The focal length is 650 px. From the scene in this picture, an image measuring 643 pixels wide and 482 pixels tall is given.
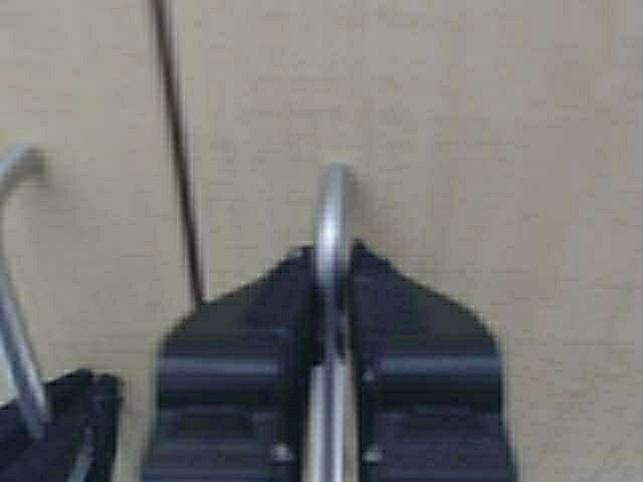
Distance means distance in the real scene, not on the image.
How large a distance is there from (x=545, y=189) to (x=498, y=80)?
30mm

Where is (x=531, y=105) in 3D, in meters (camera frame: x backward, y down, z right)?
(-0.143, -0.027, 0.041)

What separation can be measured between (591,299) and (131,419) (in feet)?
0.44

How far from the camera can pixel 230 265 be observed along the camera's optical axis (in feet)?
0.52

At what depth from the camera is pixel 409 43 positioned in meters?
0.14

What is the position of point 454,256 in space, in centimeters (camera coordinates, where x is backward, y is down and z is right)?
(-16.3, 0.8, 2.7)

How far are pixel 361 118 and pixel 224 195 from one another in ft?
0.12

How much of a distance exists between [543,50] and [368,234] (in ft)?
0.19

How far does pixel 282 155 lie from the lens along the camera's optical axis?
0.15 meters

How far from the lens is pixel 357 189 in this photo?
0.501 ft

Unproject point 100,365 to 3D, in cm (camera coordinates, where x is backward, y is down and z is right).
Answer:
(-17.7, 3.9, -6.9)

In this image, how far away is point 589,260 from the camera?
0.542ft

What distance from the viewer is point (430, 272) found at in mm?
166

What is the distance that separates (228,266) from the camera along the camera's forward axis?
16.0 centimetres

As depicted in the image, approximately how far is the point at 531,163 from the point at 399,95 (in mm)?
36

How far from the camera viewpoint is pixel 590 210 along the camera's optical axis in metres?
0.16

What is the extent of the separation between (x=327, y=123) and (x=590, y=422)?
12.5 cm

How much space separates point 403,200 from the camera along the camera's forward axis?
0.508ft
